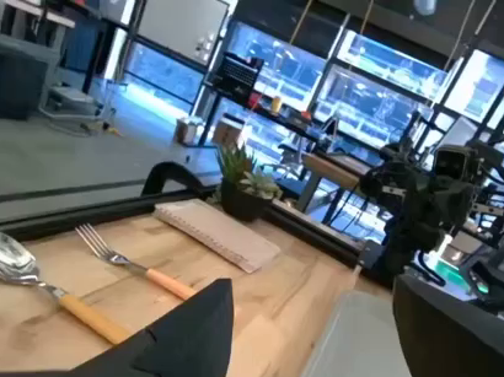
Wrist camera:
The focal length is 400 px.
Input: From the middle of the image, which direction, right or left, should a sideways sweep go so that it meets the spoon seen at (7, 259) on its way to the border?
Output: left
Input: Moving the spoon seen at (7, 259) which way, left or right, would make it less off-centre in the picture?
Output: right
